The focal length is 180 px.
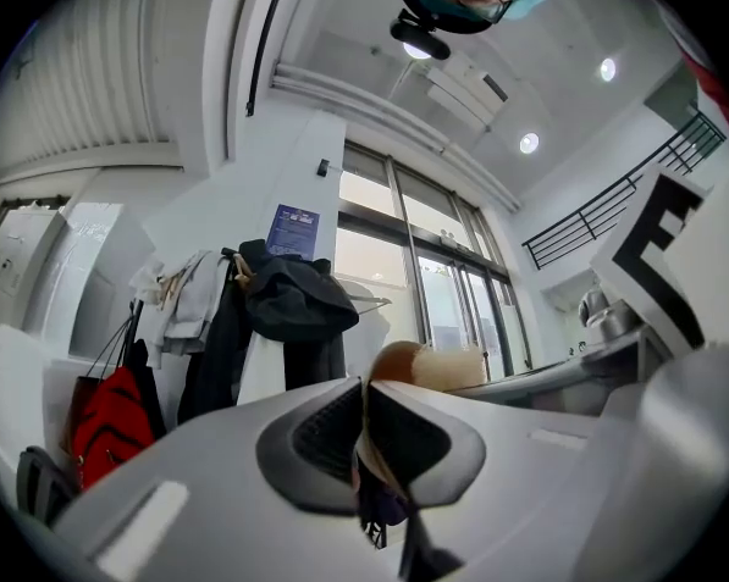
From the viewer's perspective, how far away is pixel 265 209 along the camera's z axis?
42.84 inches

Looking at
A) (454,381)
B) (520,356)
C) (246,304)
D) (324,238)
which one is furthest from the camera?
(520,356)

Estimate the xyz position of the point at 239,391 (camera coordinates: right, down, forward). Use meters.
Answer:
(-0.312, 0.254, 0.373)

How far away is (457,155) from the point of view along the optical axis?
3047mm

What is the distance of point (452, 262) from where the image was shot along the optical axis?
2.440m

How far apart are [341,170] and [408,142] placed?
7.289ft

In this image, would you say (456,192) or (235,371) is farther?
(456,192)

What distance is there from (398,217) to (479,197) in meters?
3.214

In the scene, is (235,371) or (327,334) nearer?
(235,371)

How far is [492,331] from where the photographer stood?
7.531 ft

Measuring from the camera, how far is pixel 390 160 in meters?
2.901

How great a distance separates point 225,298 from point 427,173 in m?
4.194

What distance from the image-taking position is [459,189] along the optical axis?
369.4 centimetres

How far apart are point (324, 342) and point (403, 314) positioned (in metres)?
1.261

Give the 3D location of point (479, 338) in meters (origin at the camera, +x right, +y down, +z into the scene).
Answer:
(1.433, 0.596, 2.046)

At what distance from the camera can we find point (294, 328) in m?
0.491

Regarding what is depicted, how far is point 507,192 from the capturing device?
3.796m
